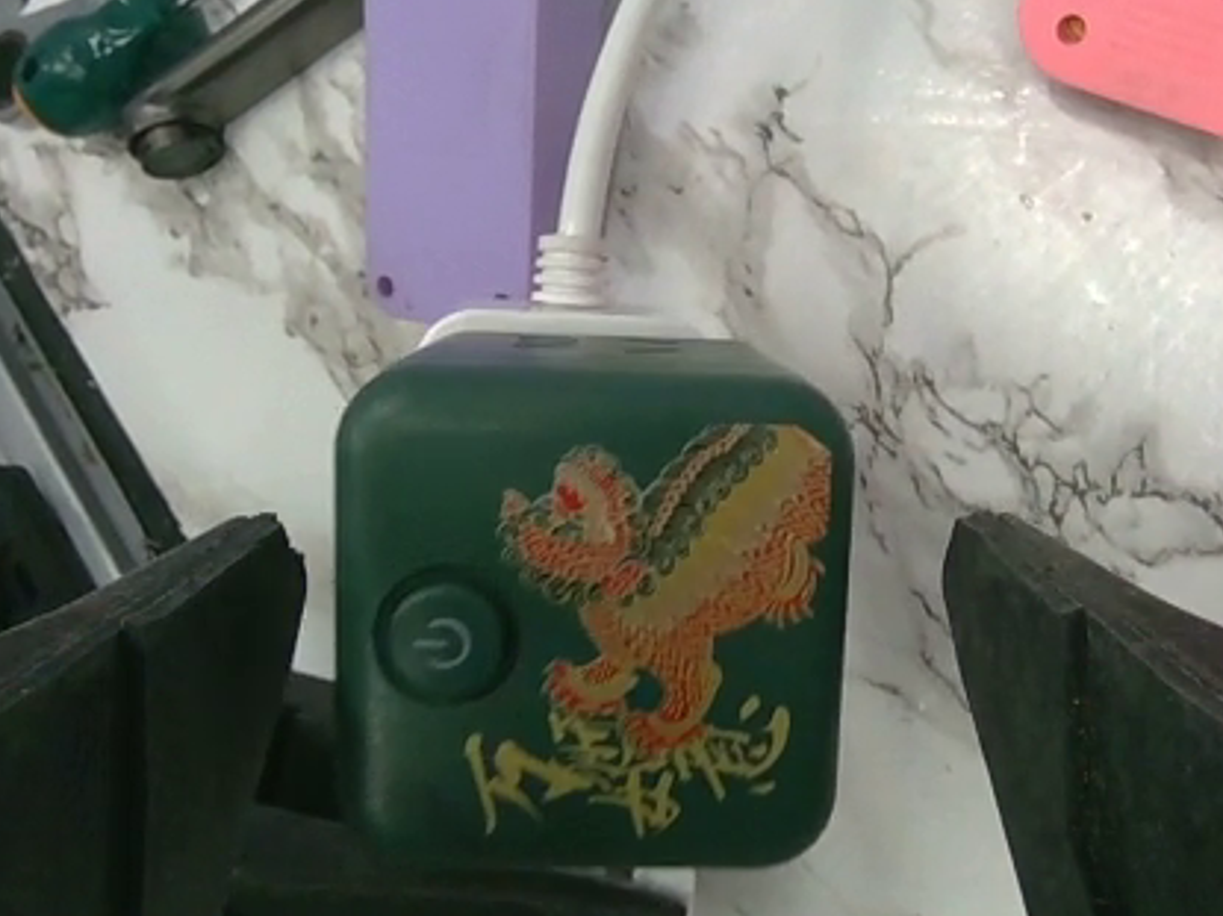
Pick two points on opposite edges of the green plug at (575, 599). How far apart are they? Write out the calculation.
Physical span ~ 5.4 cm
Opposite edges: (337, 599), (844, 599)
Span in the image = 844 - 337 = 507 px
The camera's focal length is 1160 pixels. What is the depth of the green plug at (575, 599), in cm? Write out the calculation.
Distance = focal length * physical span / span in the image = 1160 * 5.4 / 507 = 12.4 cm
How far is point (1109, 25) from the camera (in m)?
0.229
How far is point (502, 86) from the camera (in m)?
0.266
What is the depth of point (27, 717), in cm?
8.6
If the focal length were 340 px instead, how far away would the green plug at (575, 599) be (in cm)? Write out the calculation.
Distance = focal length * physical span / span in the image = 340 * 5.4 / 507 = 3.6 cm
